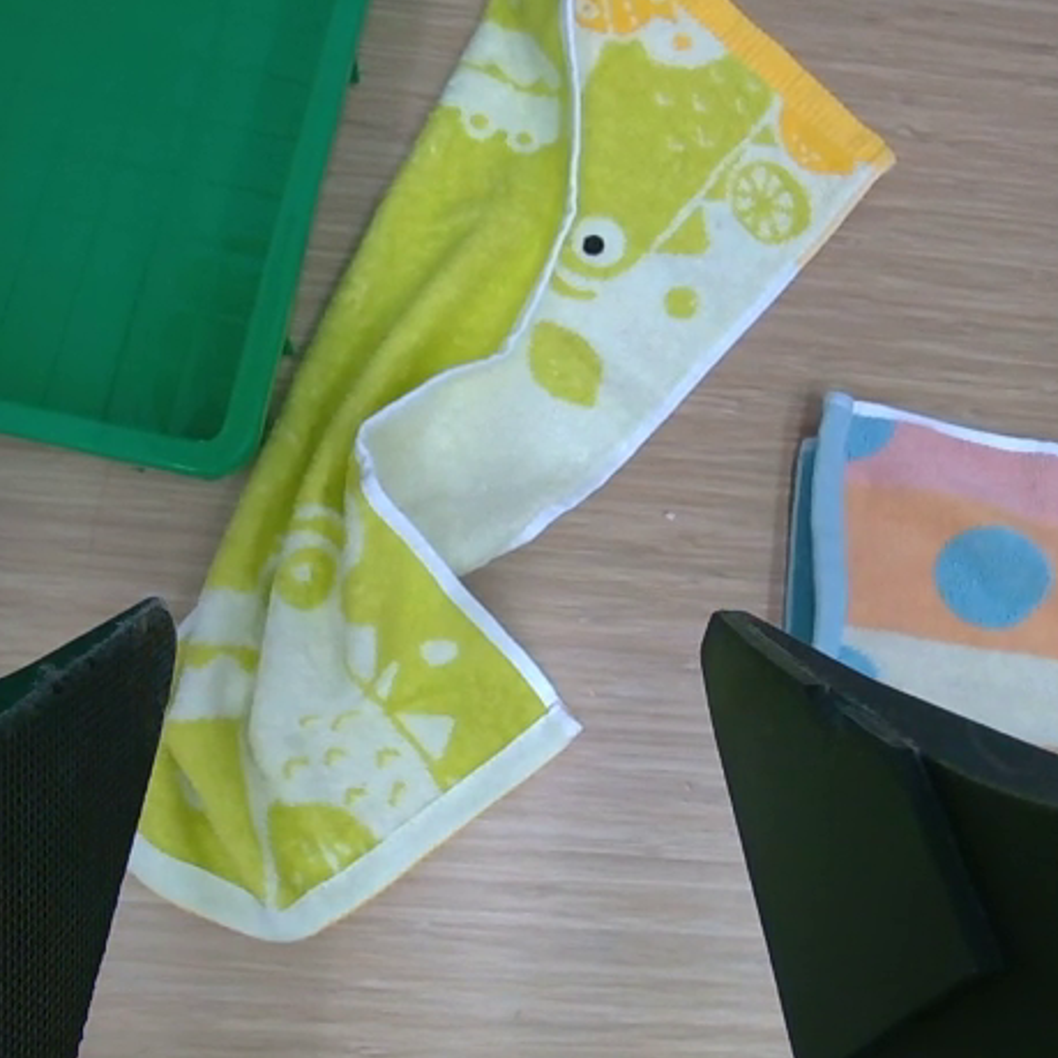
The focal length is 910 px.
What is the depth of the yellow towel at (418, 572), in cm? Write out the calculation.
Real size ≈ 44.4 cm
Edge pixels: (226, 922), (731, 5)
Size in pixels = √((731 - 226)² + (922 - 5)²) = 1047 px
Distance = focal length × real size / size in pixels = 910 × 44.4 / 1047 = 38.6 cm
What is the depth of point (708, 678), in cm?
14.7
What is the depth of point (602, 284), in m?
0.385
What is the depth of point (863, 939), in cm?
9.3
